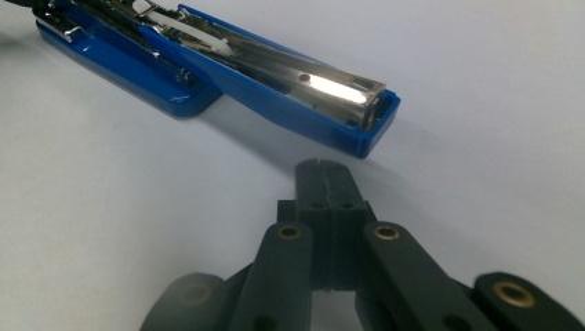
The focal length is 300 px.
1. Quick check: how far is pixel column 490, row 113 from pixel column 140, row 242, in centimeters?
16.5
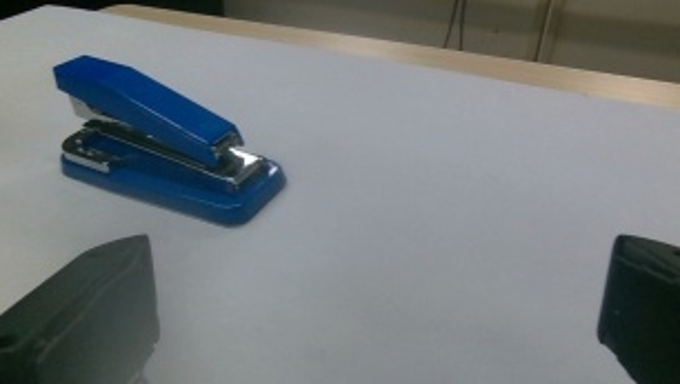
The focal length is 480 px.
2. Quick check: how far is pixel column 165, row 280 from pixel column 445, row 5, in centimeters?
136.6
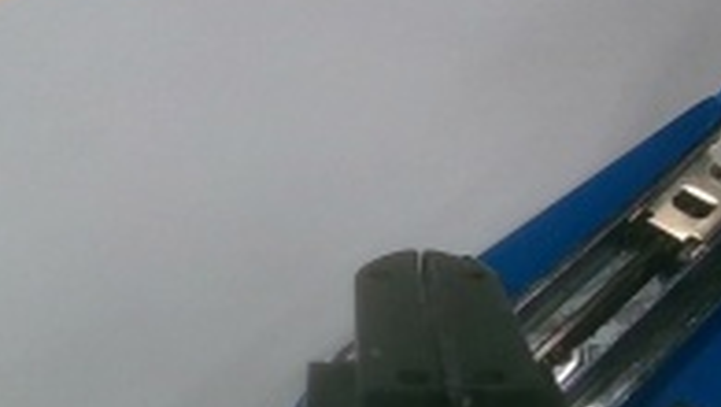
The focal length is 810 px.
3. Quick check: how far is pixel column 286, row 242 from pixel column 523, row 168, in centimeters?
5.7
